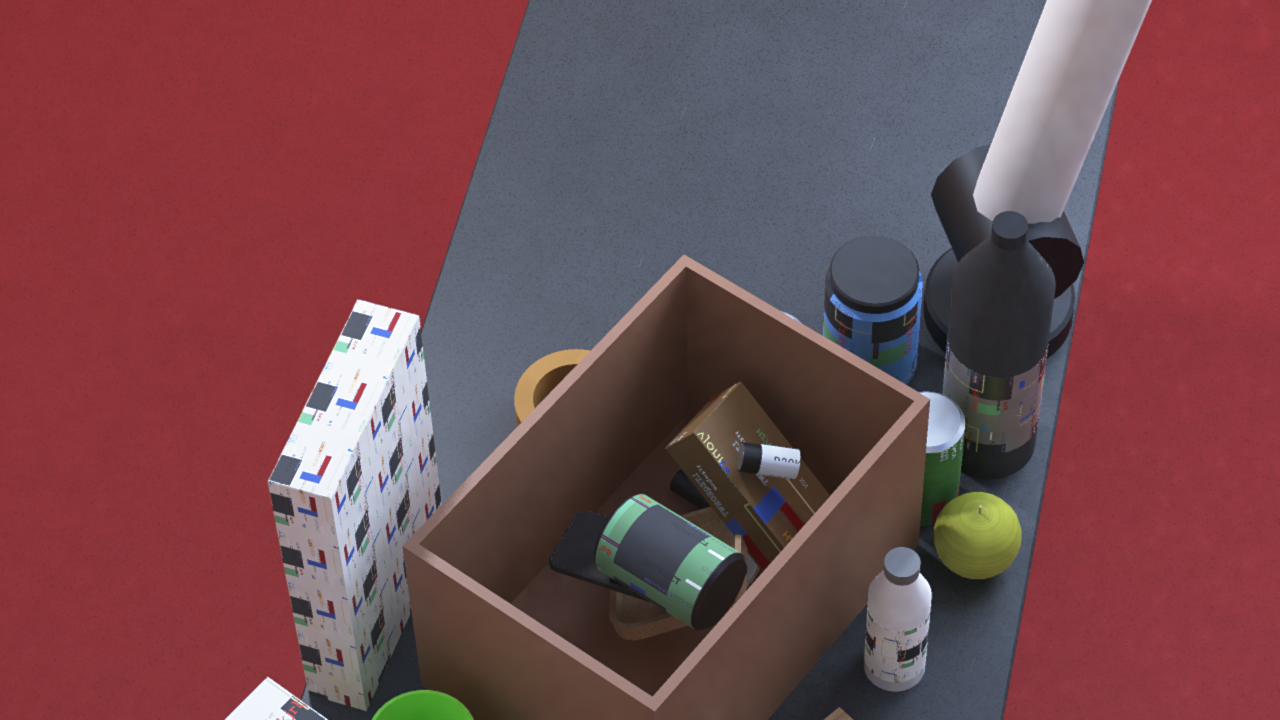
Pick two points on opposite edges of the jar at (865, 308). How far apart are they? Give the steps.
Real size ≈ 8.6 cm
Edges: (824, 305), (920, 312)
Apparent size = sqrt((920 - 824)^2 + (312 - 305)^2) = 96 px
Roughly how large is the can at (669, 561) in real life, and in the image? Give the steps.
Real size ≈ 12.5 cm
Edges: (605, 522), (733, 601)
Apparent size = sqrt((733 - 605)^2 + (601 - 522)^2) = 150 px
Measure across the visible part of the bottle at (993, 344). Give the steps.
Real size ≈ 8.7 cm
Edges: (947, 340), (1047, 349)
Apparent size = sqrt((1047 - 947)^2 + (349 - 340)^2) = 100 px
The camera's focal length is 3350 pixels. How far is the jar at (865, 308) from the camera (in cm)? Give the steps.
Distance from the camera = focal length * real size / apparent size = 3350 * 8.6 / 96 = 300.1 cm
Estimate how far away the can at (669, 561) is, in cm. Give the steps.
Distance from the camera = focal length * real size / apparent size = 3350 * 12.5 / 150 = 279.2 cm
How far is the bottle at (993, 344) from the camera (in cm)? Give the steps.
Distance from the camera = focal length * real size / apparent size = 3350 * 8.7 / 100 = 291.4 cm
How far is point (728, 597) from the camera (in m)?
2.788
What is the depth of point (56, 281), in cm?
433.7
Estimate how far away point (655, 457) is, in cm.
304.6
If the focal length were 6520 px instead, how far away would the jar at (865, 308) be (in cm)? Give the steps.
Distance from the camera = focal length * real size / apparent size = 6520 * 8.6 / 96 = 584.1 cm
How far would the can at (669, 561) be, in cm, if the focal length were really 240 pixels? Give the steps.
Distance from the camera = focal length * real size / apparent size = 240 * 12.5 / 150 = 20.0 cm
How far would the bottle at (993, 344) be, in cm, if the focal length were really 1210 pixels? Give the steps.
Distance from the camera = focal length * real size / apparent size = 1210 * 8.7 / 100 = 105.3 cm
